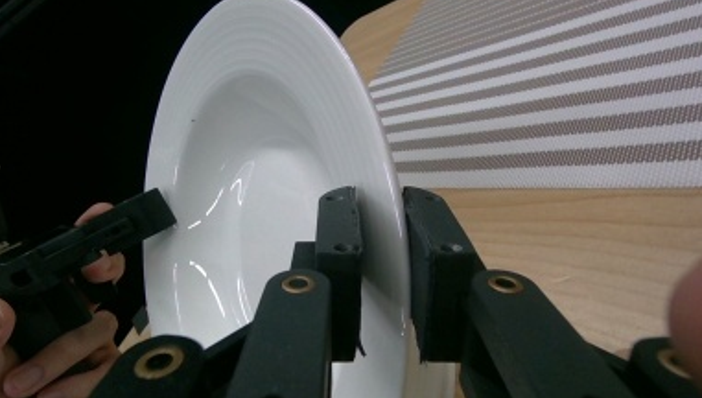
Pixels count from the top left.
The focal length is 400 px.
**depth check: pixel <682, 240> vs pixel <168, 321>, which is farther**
Pixel <168, 321>.

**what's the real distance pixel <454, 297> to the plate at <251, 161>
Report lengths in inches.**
6.1 in.

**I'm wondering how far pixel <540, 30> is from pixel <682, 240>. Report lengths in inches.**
8.0 in.

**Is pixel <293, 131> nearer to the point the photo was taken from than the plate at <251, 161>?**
Yep.

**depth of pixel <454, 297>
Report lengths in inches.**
3.0 in.

